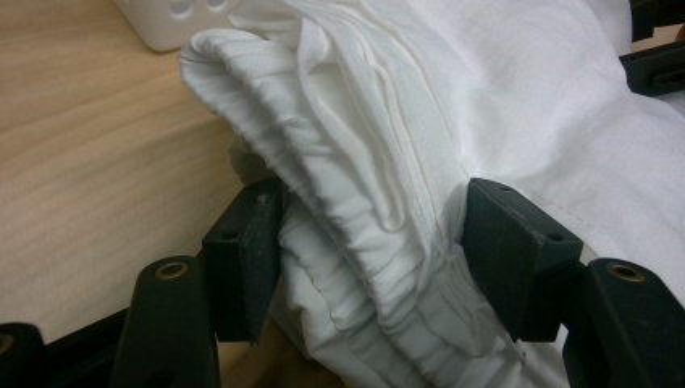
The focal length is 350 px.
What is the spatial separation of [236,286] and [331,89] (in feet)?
0.167

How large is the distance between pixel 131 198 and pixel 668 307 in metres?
0.137

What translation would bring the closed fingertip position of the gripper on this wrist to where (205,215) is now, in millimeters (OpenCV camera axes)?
(-57, 1, 7)

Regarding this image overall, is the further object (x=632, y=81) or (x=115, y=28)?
(x=632, y=81)

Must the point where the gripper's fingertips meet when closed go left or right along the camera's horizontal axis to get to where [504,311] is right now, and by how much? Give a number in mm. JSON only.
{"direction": "right", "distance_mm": 26}

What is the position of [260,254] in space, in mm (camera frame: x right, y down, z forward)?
(-18, 14, 79)

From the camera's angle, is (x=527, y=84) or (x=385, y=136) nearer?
(x=385, y=136)

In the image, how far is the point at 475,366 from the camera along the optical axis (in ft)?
0.278

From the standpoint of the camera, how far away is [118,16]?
147mm

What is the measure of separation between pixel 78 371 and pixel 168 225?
0.188 ft

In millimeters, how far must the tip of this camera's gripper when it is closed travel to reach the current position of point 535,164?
63

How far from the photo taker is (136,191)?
0.116m

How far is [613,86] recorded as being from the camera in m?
0.164

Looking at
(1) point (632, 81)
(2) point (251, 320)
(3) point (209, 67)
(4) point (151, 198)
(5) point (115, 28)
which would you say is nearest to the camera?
(2) point (251, 320)

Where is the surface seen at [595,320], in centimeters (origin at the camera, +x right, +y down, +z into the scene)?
(4.4, 2.2, 6.0)

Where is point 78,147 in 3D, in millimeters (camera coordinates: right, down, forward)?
(-88, -15, 117)

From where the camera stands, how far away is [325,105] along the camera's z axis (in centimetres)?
8.5

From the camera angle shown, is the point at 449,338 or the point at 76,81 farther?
the point at 76,81

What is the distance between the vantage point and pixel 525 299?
0.072m

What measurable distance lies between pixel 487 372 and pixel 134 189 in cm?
11.8

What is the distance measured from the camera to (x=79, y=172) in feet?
0.372

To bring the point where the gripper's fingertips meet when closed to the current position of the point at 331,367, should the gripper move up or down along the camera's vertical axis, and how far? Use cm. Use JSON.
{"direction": "down", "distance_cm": 3.7}

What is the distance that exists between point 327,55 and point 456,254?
0.062 meters

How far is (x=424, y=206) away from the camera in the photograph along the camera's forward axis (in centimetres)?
9.0

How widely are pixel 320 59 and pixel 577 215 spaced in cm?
9.5

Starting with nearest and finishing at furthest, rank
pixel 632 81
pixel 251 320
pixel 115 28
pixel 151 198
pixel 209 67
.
pixel 251 320 → pixel 209 67 → pixel 151 198 → pixel 115 28 → pixel 632 81

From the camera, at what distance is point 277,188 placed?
93mm
